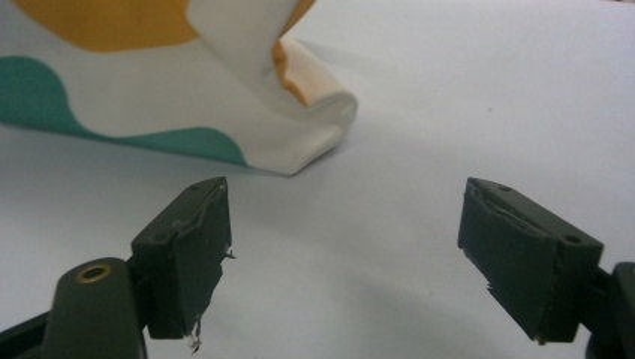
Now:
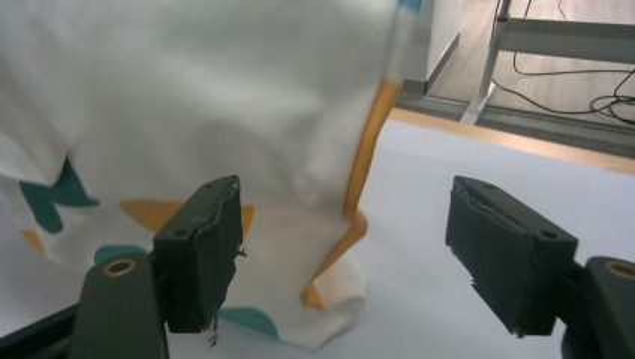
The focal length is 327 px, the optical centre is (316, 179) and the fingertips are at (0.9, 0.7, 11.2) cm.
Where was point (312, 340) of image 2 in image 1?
[289, 160]
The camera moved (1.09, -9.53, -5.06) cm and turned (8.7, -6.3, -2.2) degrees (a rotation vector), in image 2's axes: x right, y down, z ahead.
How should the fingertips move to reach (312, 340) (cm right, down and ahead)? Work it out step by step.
In image 1: (289, 160)
Lens distortion: small
Without the rotation = (289, 160) rotated by (-8.7, 6.3, 2.2) degrees = (325, 209)
Shift in y = 209 - 340 = -131 px
Pixels from centre = 209 - 179 = 30 px
Depth = (focal length · move down - pixels from centre · move ahead) / shift = (327 · (-9.53) - 30 · (-5.06)) / (-131) = (-3116.31 - (-151.8)) / (-131) = -2964.51 / (-131) = 22.6 cm
Right of the camera = (x - centre x) · depth / focal length = (312 - 316) · 22.6 / 327 = -0.3 cm
Down from the camera = (y - centre y) · depth / focal length = (340 - 179) · 22.6 / 327 = 11.1 cm
From the fingertips = (right, down, depth) - fingertips = (-0.3, 11.1, 22.6) - (0.9, 0.7, 11.2) = (-1.2, 10.4, 11.4) cm
Between the fingers? no
